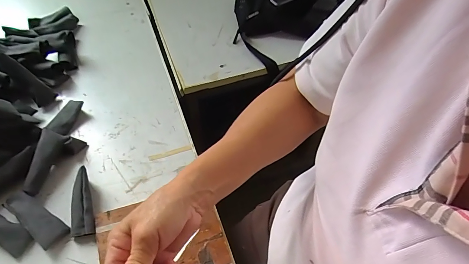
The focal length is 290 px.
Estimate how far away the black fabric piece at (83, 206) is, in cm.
43.4
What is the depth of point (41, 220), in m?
0.42
